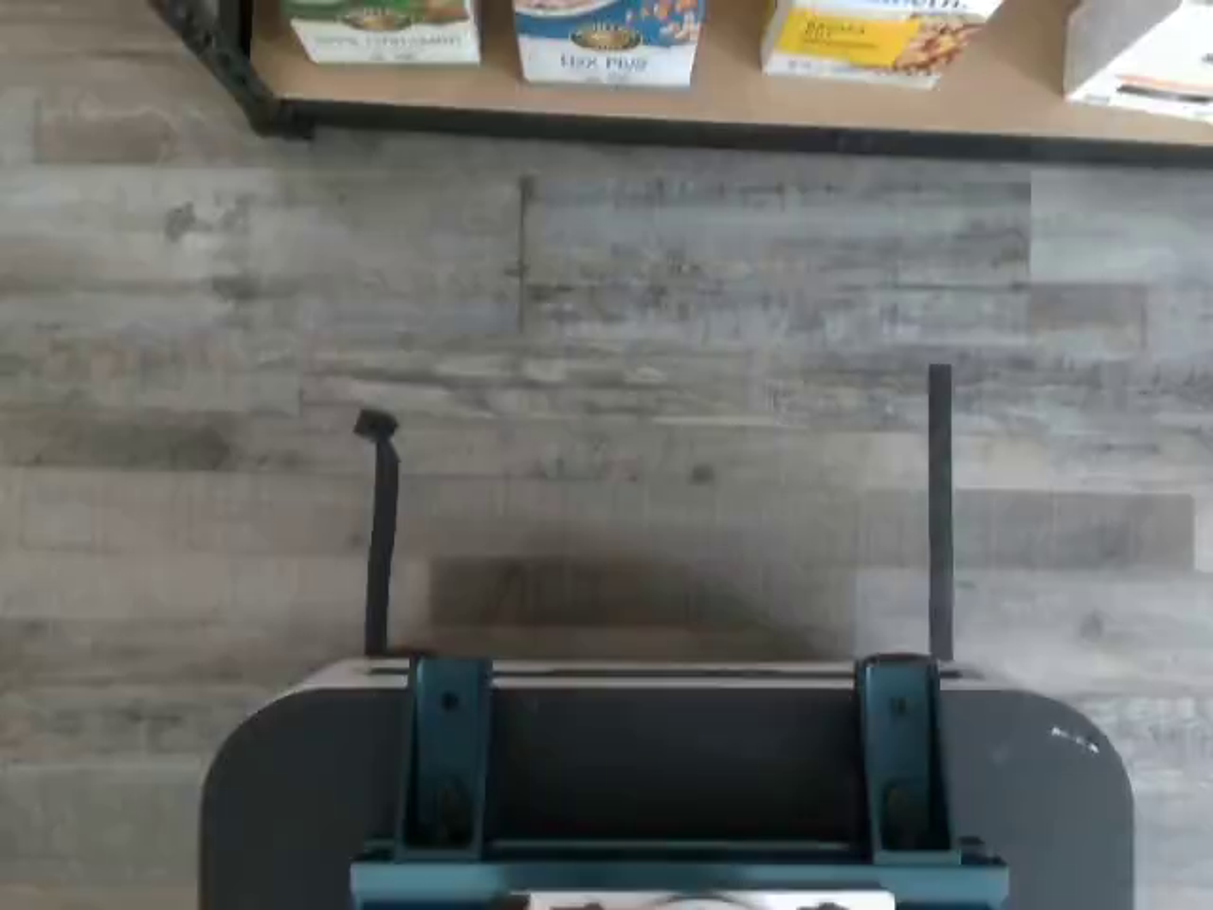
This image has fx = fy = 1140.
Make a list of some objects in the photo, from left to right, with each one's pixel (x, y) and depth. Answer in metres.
- black tape strip: [378, 427], 0.945 m
- black tape strip: [941, 382], 0.949 m
- white cardboard box: [1145, 55], 0.789 m

